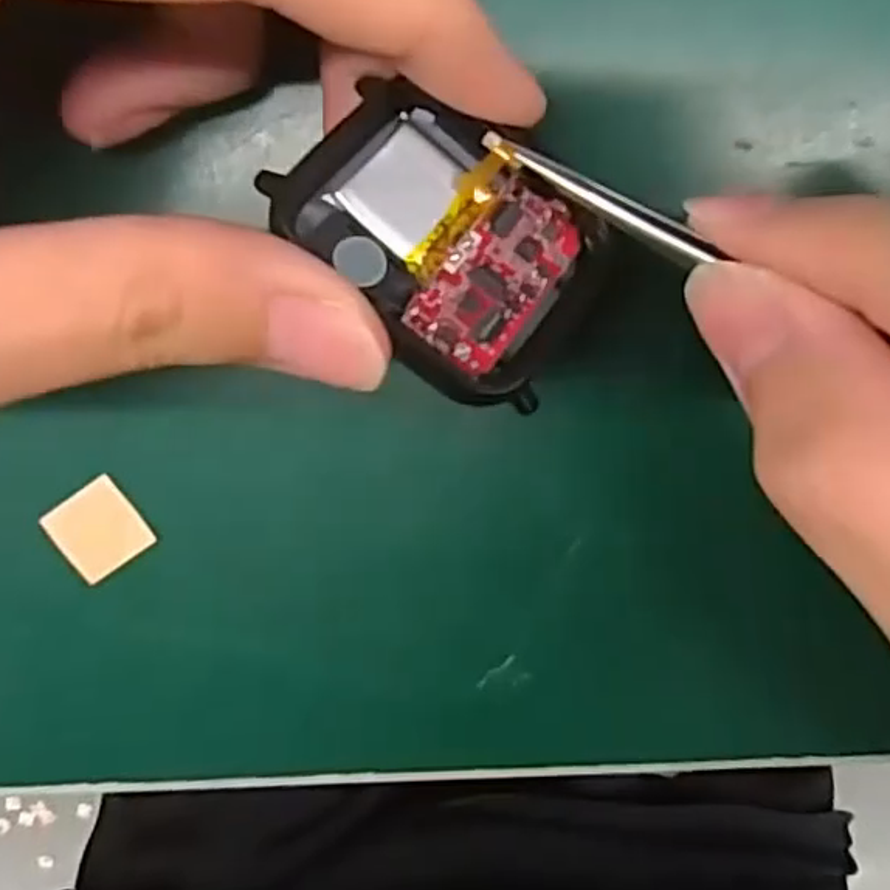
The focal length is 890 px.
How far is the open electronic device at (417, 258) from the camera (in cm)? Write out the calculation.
Edges: (256, 177), (535, 410)
Physical size ≈ 5.4 cm
Apparent size = √((535 − 256)² + (410 − 177)²) = 363 px
Distance = focal length × physical size / apparent size = 890 × 5.4 / 363 = 13.2 cm
